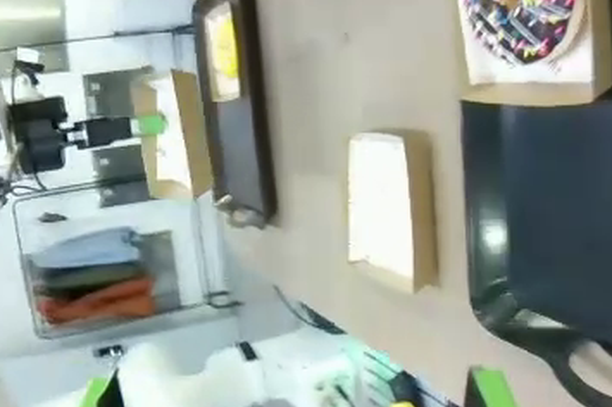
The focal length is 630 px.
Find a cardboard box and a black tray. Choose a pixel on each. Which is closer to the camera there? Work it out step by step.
Cardboard box: pixel (178, 159), depth ≈ 67.3 cm
Black tray: pixel (247, 133), depth ≈ 98.3 cm
Comparison: 67.3 < 98.3
Closer to the camera: cardboard box
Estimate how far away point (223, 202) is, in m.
1.141
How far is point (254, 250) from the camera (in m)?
1.065
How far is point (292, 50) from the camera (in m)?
0.777
